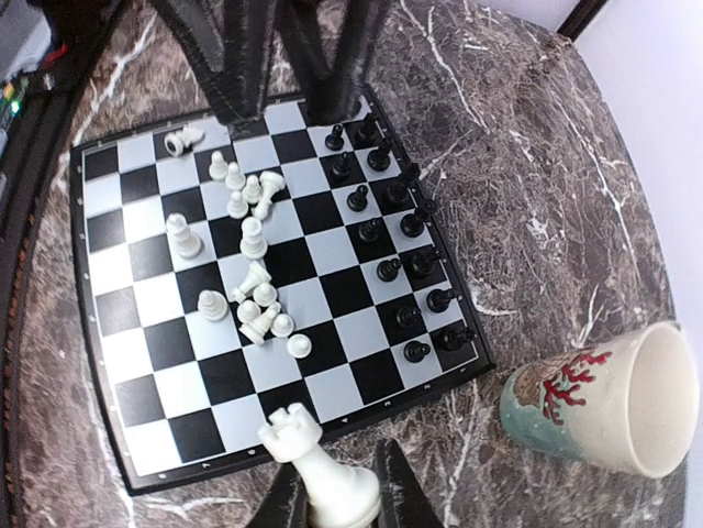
Which is nearest the camera out of the point at (x=421, y=466) and the point at (x=579, y=100)?
the point at (x=421, y=466)
What's the depth to the point at (x=648, y=345) (metres)?
0.184 metres
Distance from camera to the point at (x=291, y=328) minus distance to the point at (x=242, y=34): what is it (metres)?
0.168 metres
What is the Euclidean distance between the point at (x=368, y=512) and the point at (x=579, y=100) (metres)?
0.590 metres
The point at (x=648, y=345) and the point at (x=421, y=466): distance (metres)?
0.183 metres
Assess if the point at (x=368, y=512) is at a larger distance from the camera than the point at (x=642, y=251). (yes/no)
no
